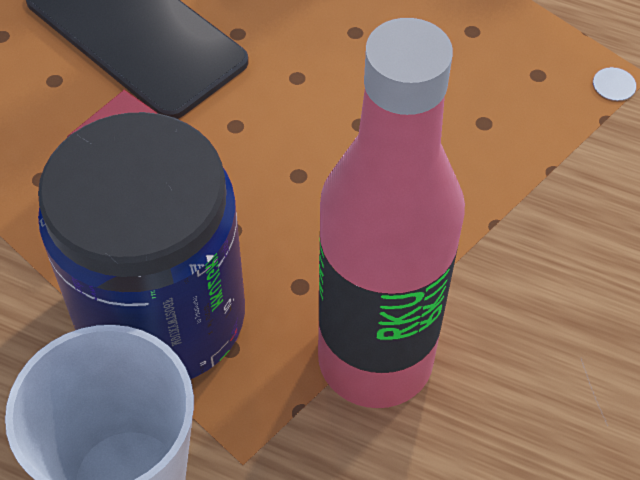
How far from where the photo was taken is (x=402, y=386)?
0.550 m

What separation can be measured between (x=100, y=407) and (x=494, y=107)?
0.297m

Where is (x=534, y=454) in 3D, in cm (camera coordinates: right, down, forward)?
(10.6, 10.6, 55.4)

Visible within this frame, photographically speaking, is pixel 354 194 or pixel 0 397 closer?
pixel 354 194

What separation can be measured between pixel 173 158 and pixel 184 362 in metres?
0.109

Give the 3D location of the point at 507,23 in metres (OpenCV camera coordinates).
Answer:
(0.118, -0.137, 0.710)

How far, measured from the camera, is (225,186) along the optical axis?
0.502 meters

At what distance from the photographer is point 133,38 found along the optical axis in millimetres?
690

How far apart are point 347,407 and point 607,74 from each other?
0.894 ft

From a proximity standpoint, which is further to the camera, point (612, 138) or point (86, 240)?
point (612, 138)

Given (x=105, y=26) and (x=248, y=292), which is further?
(x=105, y=26)

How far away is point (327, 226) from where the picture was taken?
18.09 inches

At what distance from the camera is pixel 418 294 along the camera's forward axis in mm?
475

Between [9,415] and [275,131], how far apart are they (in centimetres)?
25.8

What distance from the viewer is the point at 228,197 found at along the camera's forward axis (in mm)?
511

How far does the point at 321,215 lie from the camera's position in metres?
0.465

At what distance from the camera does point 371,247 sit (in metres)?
0.447
